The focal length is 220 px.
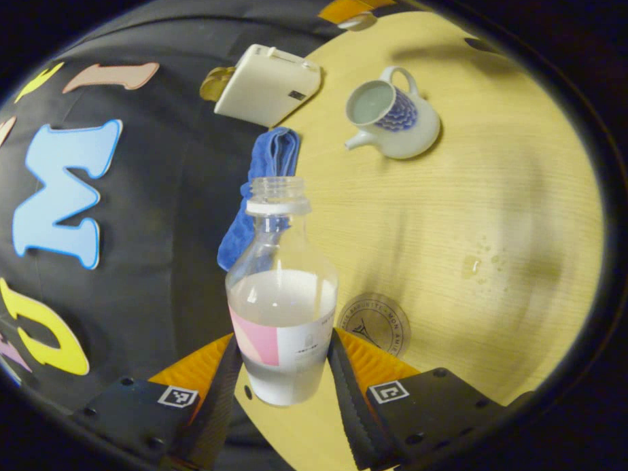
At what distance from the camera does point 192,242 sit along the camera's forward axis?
17.48 inches

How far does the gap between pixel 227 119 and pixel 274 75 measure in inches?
8.56

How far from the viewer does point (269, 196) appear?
9.3 cm

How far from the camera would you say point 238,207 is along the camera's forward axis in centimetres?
49.3

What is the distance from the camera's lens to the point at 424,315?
156 millimetres

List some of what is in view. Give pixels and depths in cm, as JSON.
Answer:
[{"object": "lidless teapot", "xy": [392, 115], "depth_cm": 13.9}, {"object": "coaster", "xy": [374, 321], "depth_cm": 19.9}]

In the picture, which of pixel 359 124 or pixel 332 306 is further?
pixel 359 124

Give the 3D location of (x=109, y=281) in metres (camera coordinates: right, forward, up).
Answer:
(-0.473, 0.330, -0.123)

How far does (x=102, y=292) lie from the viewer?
12.50 inches

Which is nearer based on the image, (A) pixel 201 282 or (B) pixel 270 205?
(B) pixel 270 205

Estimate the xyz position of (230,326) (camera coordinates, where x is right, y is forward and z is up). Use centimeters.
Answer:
(-22.5, 52.7, -29.3)

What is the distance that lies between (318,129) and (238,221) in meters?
0.273

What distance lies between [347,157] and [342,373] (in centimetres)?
27.0

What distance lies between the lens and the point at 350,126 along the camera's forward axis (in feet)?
0.890

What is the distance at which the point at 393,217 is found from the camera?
204 millimetres

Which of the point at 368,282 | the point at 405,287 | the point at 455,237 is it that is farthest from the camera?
the point at 368,282

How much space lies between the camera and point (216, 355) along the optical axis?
0.096 metres

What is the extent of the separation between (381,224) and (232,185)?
1.279 feet
